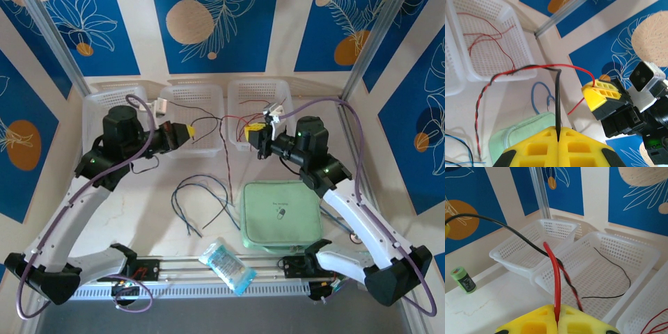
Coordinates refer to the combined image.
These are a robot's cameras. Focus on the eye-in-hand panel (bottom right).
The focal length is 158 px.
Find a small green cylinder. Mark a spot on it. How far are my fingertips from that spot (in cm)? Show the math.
Where the fingertips would meet: pixel (557, 312), depth ≈ 9.4 cm
Small green cylinder: pixel (462, 280), depth ≈ 58.6 cm
Forward = object depth - fingertip depth = 58.6 - 9.4 = 49.2 cm
Right of the fingertips ≈ -34.8 cm
Down from the fingertips ≈ 5.4 cm
Distance = sqrt(forward^2 + right^2 + down^2) = sqrt(49.2^2 + (-34.8)^2 + 5.4^2) = 60.5 cm
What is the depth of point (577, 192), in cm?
67.1
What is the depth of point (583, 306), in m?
0.487
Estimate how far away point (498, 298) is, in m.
0.581
